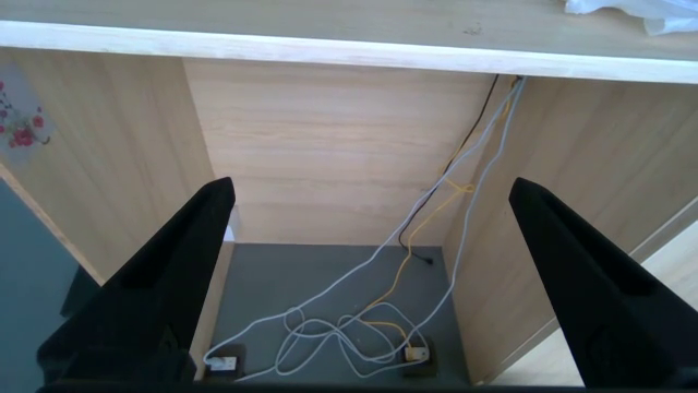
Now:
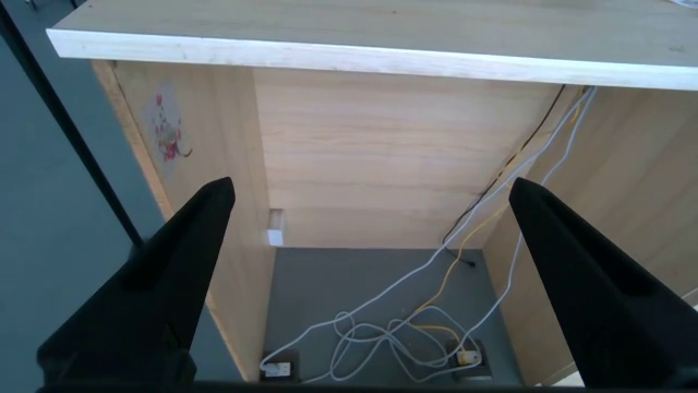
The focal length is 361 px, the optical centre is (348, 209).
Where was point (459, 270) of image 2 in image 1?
[415, 266]
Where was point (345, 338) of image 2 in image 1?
[293, 334]
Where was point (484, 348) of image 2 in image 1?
[433, 345]
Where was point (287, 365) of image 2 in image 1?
[233, 359]
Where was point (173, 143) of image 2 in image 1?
[25, 130]
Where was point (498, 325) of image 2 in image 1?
[450, 323]
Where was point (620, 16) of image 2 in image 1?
out of view
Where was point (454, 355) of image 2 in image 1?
[400, 351]
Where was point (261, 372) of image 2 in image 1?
[206, 366]
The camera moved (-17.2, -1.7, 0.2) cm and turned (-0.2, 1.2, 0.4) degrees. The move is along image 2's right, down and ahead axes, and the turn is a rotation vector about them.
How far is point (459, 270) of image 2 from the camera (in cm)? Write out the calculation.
Match in image 1: (415, 266)
Lens distortion: small
Without the rotation = (415, 266) rotated by (0.2, -1.2, -0.4) degrees = (408, 264)
Shift in x = 408 - 459 = -51 px
Pixels from centre = 408 - 348 = 60 px
Depth = (focal length × move right - pixels from centre × move ahead) / shift = (361 × (-17.2) - 60 × 0.2) / (-51) = (-6209.2 - 12) / (-51) = -6221.2 / (-51) = 122.0 cm
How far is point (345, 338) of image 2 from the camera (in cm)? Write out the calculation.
Match in image 1: (293, 334)
Lens distortion: small
Without the rotation = (293, 334) rotated by (0.2, -1.2, -0.4) degrees = (286, 333)
Shift in x = 286 - 345 = -59 px
Pixels from centre = 286 - 348 = -62 px
Depth = (focal length × move right - pixels from centre × move ahead) / shift = (361 × (-17.2) - (-62) × 0.2) / (-59) = (-6209.2 - (-12.4)) / (-59) = -6196.8 / (-59) = 105.0 cm
